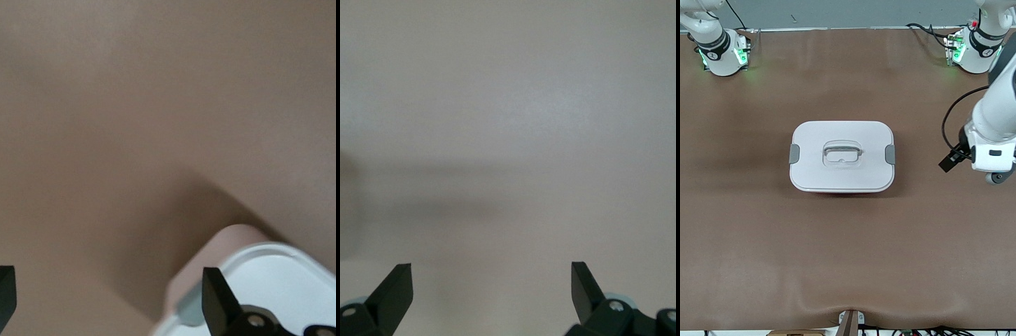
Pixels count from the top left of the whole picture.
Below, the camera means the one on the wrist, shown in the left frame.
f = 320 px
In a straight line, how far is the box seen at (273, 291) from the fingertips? approx. 0.275 metres
